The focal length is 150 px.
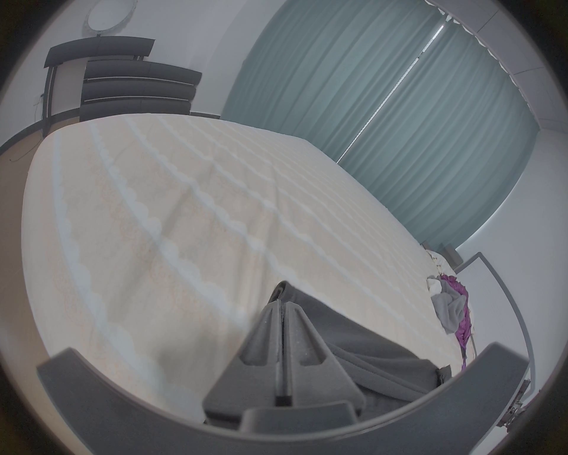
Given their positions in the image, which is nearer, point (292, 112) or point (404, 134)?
point (404, 134)

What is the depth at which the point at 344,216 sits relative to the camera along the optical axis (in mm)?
395

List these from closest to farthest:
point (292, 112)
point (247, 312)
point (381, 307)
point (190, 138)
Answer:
1. point (247, 312)
2. point (381, 307)
3. point (190, 138)
4. point (292, 112)

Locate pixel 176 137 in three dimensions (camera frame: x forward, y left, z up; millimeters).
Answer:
(238, 212, 178)

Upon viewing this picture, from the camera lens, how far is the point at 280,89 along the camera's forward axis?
54.09 inches

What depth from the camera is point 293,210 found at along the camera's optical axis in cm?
27.5

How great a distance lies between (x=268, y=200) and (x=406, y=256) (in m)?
0.630

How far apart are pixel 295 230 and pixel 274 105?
74.84 inches

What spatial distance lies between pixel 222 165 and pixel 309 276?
0.775 feet

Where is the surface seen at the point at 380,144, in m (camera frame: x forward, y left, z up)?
(1.216, -0.944, 0.802)

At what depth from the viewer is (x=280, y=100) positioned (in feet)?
4.719

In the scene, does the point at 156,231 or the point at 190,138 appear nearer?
the point at 156,231

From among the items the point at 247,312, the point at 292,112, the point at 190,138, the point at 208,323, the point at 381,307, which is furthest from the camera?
the point at 292,112

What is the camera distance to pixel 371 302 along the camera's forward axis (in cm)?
21.8

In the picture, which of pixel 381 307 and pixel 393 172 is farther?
pixel 393 172

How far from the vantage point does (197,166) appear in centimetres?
21.4

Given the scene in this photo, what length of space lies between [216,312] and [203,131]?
1.312ft

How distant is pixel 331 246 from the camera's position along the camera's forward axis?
26.2 cm

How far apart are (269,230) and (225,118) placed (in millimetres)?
2410

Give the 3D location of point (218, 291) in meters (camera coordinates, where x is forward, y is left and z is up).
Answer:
(0.121, 0.056, -0.055)

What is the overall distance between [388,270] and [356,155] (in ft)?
4.583

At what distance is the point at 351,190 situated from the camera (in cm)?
70.9

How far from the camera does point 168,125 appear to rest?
0.253 metres
